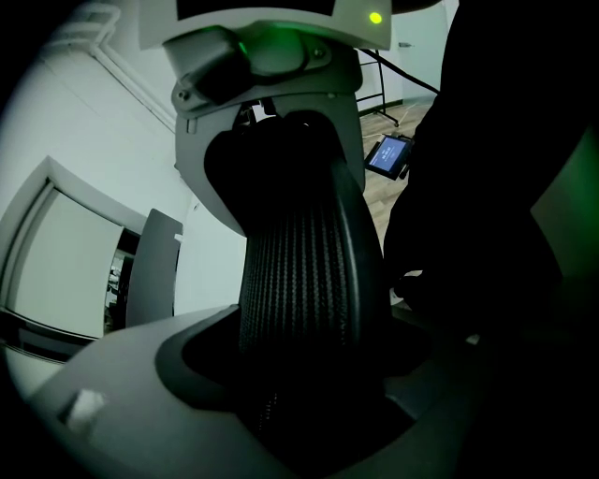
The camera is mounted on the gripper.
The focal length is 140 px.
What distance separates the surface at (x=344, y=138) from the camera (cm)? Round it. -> The surface at (x=344, y=138) sits about 7 centimeters away.
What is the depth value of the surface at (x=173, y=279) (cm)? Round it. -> About 65 centimeters.
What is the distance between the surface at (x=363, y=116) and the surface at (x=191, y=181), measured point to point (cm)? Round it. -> I'd say 248 centimeters.
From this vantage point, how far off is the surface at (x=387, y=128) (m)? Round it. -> It's roughly 1.29 meters from the lens.
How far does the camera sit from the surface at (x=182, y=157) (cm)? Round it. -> Around 6 centimeters.
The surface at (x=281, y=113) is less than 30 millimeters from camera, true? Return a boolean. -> false
